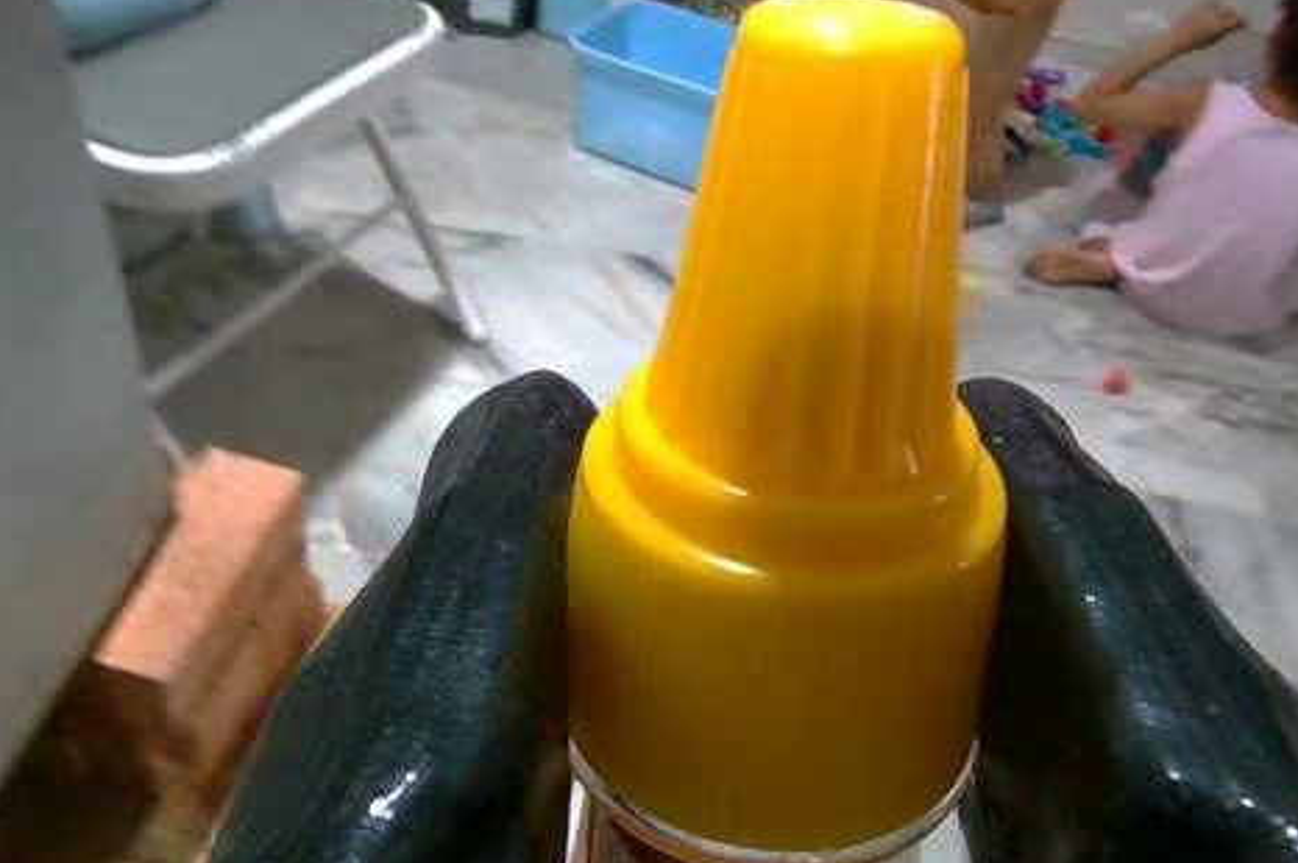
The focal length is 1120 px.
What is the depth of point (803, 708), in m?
0.069
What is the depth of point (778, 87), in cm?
6.4
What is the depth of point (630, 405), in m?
0.073
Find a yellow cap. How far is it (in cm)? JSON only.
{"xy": [789, 508], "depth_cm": 6.6}
